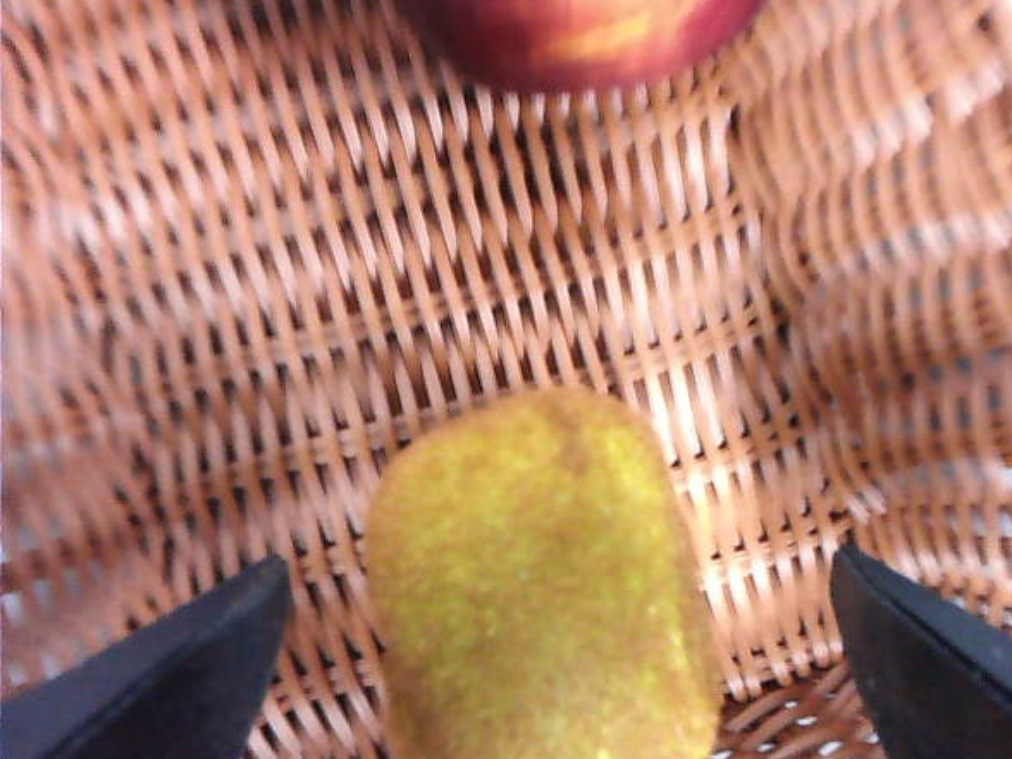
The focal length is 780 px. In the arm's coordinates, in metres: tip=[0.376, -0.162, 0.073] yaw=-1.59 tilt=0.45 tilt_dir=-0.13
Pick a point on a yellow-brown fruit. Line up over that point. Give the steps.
Yellow-brown fruit: pixel (543, 599)
Where the gripper would land: (570, 572)
Offset right in the image ≈ -0.005 m
Offset up in the image ≈ -0.002 m
Image right, in the arm's axes = (cos(yaw), sin(yaw)) = (cos(-1.59), sin(-1.59)) = (-0.019, -1.000)
Image up, in the arm's axes = (-sin(yaw), cos(yaw)) = (1.000, -0.019)
Move = offset right × image right + offset up × image up = -0.005 × (-0.019, -1.000) + (-0.002) × (1.000, -0.019) = (-0.002, 0.005) m
Target = tip + move = (0.376, -0.162) + (-0.002, 0.005) = (0.374, -0.157) m
Distance to move = √((-0.002)² + 0.005²) = 0.005 m
Lined up before the move (within 0.02 m)? 0.005 < 0.02, so yes
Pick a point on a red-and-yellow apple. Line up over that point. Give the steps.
Red-and-yellow apple: pixel (579, 14)
Where the gripper would land: (570, 572)
Offset right in the image ≈ 0.001 m
Offset up in the image ≈ 0.085 m
Image right, in the arm's axes = (cos(yaw), sin(yaw)) = (cos(-1.59), sin(-1.59)) = (-0.019, -1.000)
Image up, in the arm's axes = (-sin(yaw), cos(yaw)) = (1.000, -0.019)
Move = offset right × image right + offset up × image up = 0.001 × (-0.019, -1.000) + 0.085 × (1.000, -0.019) = (0.085, -0.003) m
Target = tip + move = (0.376, -0.162) + (0.085, -0.003) = (0.461, -0.165) m
Distance to move = √(0.085² + (-0.003)²) = 0.085 m
Lined up before the move (within 0.02 m)? 0.085 ≥ 0.02, so no
